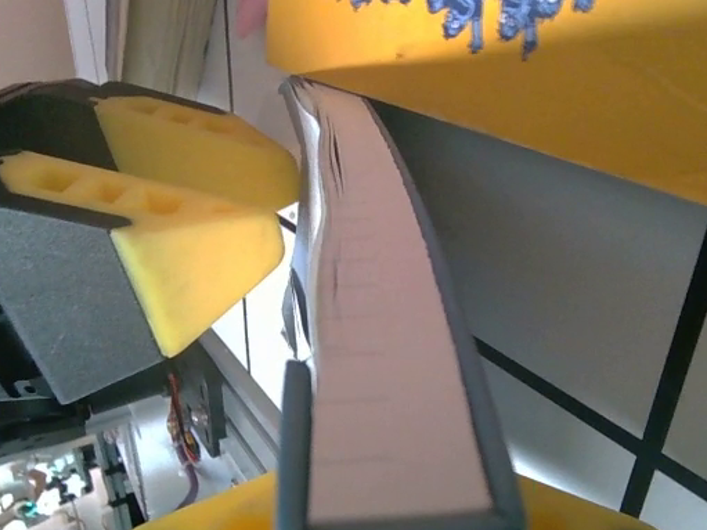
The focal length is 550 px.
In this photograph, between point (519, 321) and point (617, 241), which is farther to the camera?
point (519, 321)

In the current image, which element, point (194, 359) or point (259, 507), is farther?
point (194, 359)

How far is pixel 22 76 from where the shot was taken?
56.9cm

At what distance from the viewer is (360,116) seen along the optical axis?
0.370 ft

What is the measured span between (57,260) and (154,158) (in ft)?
0.197

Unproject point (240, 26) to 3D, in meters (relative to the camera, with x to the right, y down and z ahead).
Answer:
(-0.040, -0.084, 0.196)

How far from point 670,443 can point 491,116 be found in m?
0.066

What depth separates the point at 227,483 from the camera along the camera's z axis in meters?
0.381

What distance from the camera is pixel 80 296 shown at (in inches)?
4.83

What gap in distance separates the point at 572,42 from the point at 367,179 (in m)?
0.038

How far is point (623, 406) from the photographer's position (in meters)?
0.101

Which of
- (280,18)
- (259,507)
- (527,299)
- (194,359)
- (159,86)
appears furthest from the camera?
(194,359)

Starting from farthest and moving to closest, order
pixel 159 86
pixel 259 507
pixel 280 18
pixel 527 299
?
pixel 159 86 → pixel 280 18 → pixel 527 299 → pixel 259 507

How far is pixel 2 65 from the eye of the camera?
1.839 feet

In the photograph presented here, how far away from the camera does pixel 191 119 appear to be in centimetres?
17.4

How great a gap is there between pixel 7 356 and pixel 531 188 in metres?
0.138

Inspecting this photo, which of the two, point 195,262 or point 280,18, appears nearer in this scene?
point 195,262

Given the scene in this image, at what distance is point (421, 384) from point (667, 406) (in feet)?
0.196

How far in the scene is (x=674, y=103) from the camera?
0.070 metres

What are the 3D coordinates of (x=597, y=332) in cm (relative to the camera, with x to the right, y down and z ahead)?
(4.7, 1.3, 10.2)

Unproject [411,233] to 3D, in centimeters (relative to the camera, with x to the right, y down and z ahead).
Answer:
(0.9, -0.5, 8.1)

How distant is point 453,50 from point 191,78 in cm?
18.5

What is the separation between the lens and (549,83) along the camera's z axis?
0.279 ft
